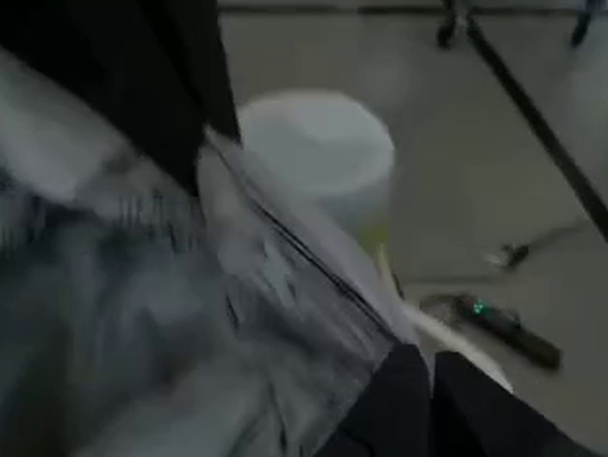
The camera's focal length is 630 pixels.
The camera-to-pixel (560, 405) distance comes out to 1.28 m.
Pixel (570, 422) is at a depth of 1.25 m.
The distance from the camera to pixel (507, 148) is 1.92 m.
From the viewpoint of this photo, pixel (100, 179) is 0.16 m away.
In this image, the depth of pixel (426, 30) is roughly 2.43 m.
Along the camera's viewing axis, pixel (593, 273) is 1.56 m out.
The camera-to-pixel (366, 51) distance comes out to 2.29 m.
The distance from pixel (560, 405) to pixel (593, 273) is 0.44 m.
